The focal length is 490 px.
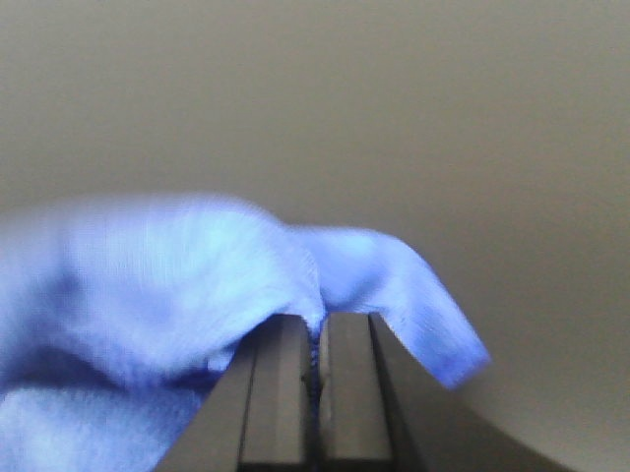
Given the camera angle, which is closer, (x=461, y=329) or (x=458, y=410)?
(x=458, y=410)

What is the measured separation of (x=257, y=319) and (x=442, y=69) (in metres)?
0.161

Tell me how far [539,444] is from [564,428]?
11 millimetres

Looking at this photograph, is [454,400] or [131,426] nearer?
[454,400]

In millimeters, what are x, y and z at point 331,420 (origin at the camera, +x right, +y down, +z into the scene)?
(3, 32, 78)

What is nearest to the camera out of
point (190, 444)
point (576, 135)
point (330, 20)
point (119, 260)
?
point (190, 444)

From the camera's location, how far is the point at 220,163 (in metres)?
0.193

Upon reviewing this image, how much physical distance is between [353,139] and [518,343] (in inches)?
3.90

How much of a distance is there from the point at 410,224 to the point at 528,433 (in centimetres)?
7.9

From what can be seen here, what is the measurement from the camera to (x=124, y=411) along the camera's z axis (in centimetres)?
14.6

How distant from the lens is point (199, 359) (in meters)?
0.121

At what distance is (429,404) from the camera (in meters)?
0.075

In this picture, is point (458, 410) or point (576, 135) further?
point (576, 135)

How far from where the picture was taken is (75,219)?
7.59 inches

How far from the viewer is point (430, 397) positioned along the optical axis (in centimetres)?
7.7

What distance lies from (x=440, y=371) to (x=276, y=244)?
0.242 feet

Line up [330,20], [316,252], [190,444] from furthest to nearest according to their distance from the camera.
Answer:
[330,20], [316,252], [190,444]

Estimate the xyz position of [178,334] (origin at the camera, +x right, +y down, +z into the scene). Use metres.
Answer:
(-0.037, 0.031, 0.133)

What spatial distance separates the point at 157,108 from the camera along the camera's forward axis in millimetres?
203

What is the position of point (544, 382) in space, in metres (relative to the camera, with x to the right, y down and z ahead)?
(0.077, 0.054, 0.163)

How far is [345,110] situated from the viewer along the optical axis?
208 mm

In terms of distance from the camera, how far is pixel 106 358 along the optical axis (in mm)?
147

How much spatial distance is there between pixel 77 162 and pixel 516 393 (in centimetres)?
17.9
